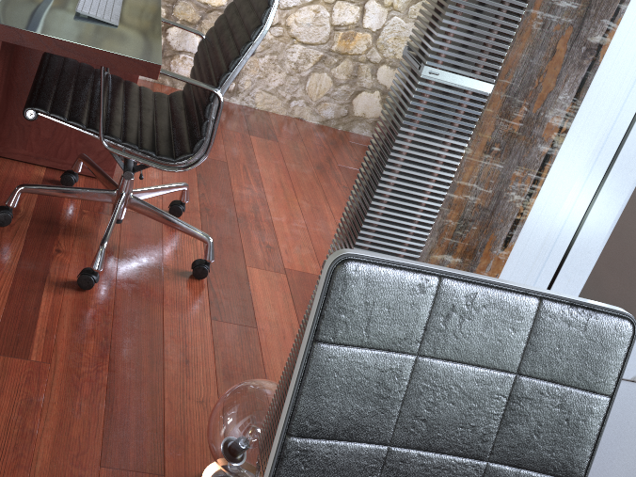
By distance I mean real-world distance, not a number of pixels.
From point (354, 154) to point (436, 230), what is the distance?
2865 millimetres

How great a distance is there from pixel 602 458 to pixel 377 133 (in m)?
0.84

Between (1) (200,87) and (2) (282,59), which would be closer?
(1) (200,87)

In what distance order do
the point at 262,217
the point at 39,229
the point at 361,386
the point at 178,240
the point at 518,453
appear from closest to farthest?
1. the point at 361,386
2. the point at 518,453
3. the point at 39,229
4. the point at 178,240
5. the point at 262,217

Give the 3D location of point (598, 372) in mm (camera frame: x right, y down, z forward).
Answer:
(360, 170, 1110)

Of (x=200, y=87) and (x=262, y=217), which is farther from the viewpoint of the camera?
(x=262, y=217)

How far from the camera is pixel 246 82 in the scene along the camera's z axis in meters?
4.25

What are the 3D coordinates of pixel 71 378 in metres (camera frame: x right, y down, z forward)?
(-0.60, 0.34, 2.03)

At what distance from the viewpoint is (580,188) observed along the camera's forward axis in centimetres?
137

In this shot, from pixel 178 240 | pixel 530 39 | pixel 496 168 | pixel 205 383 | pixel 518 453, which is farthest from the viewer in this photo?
pixel 178 240

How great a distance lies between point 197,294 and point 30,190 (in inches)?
23.6

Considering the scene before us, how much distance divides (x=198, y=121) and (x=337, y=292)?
1.53 metres

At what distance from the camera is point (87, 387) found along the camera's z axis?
6.66 ft

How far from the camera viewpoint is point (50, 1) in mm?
2192

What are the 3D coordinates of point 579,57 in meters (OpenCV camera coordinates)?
(0.39, -0.27, 1.25)

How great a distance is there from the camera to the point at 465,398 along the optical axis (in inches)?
42.6

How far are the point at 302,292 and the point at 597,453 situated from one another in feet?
4.17

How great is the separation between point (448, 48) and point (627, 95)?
0.31 meters

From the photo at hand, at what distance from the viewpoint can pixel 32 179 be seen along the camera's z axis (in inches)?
112

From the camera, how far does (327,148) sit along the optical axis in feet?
13.6

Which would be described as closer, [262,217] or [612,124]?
[612,124]

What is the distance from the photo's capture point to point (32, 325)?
216 cm

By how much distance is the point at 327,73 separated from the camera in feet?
14.1
